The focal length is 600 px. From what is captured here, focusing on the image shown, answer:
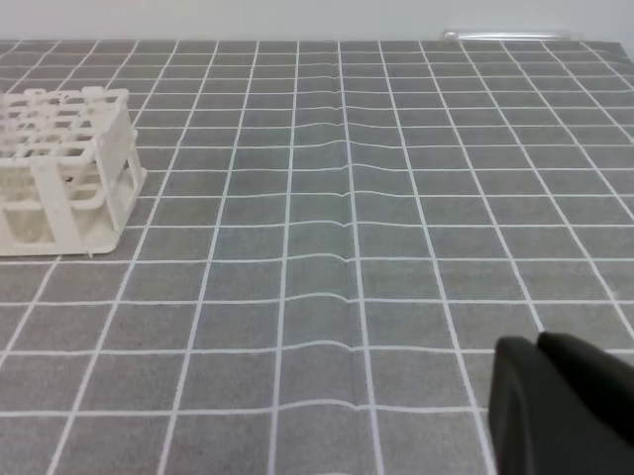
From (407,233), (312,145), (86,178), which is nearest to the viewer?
(86,178)

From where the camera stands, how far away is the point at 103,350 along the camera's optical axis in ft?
1.046

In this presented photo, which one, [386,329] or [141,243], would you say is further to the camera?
[141,243]

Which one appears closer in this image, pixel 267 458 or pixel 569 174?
pixel 267 458

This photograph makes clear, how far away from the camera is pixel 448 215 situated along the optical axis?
421 mm

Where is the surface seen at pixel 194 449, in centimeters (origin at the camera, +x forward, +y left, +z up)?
(26.9, 5.0, -8.7)

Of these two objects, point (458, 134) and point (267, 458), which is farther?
point (458, 134)

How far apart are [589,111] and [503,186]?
6.94 inches

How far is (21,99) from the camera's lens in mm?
422

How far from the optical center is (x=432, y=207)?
0.429 metres

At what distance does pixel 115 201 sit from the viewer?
1.279 feet

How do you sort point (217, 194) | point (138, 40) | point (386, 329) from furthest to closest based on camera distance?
point (138, 40), point (217, 194), point (386, 329)

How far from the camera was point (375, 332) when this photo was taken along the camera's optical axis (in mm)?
327

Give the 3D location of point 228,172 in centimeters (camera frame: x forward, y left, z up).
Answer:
(47.1, 6.1, 6.4)

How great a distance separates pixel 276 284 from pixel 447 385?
0.383ft

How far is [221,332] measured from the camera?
1.078 feet

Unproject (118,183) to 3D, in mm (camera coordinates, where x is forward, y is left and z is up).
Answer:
(406, 126, 47)

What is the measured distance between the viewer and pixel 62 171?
352 millimetres

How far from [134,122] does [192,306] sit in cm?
26.7

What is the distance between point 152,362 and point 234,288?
0.069 meters

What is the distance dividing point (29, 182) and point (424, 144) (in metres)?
0.308

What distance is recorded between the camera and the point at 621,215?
0.419m

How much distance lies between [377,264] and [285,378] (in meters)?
0.108
